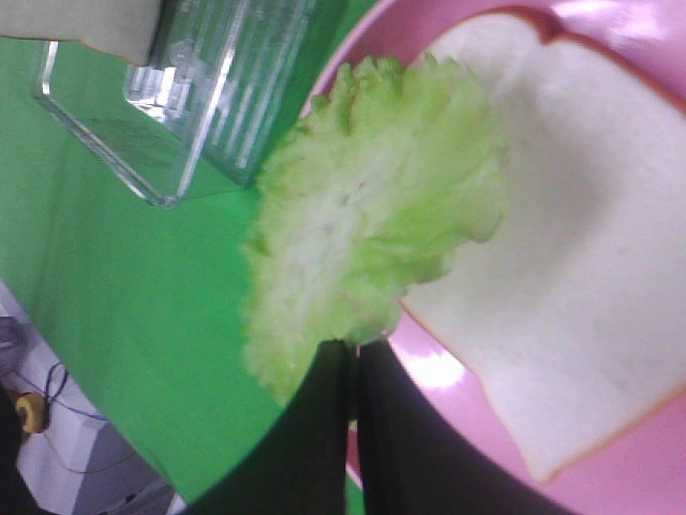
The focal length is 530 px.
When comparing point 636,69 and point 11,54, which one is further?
point 11,54

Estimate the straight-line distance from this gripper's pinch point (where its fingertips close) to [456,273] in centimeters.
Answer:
6.9

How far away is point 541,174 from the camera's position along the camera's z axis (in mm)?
156

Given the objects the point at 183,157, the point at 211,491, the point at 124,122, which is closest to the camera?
the point at 211,491

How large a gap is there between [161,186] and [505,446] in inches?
6.94

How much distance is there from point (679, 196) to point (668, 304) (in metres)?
0.028

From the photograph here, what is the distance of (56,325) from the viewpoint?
0.402 metres

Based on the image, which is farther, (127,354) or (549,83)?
(127,354)

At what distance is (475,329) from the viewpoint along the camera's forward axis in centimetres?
17.3

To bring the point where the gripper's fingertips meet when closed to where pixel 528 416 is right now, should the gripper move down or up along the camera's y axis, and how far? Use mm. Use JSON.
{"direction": "down", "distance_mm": 25}

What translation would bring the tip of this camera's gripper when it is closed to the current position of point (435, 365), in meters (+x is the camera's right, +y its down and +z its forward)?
(0.036, 0.019, 0.090)

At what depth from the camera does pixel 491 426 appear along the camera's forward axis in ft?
0.652

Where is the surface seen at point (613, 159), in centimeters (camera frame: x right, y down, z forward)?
(7.3, -2.1, 14.5)

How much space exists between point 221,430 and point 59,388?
2.359 feet

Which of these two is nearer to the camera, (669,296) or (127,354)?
(669,296)

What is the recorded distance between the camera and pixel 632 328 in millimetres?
144

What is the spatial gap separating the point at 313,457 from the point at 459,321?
111 mm

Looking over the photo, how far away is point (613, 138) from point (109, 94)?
0.962 feet

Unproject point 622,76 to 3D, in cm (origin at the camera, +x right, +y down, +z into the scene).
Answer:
(7.4, -4.3, 14.3)

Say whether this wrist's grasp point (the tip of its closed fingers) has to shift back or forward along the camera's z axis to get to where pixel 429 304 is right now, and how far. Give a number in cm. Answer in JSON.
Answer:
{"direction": "forward", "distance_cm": 6.2}

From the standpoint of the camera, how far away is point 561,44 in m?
0.152

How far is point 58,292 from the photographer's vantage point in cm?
39.5

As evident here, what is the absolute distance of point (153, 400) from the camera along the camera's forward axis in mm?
336

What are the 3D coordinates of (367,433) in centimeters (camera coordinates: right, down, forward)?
(0.4, 3.4, 9.4)

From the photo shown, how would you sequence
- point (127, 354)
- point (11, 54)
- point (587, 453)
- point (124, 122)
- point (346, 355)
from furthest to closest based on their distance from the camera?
point (11, 54) > point (127, 354) > point (124, 122) > point (587, 453) > point (346, 355)

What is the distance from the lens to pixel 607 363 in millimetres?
150

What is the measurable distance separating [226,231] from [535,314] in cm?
17.3
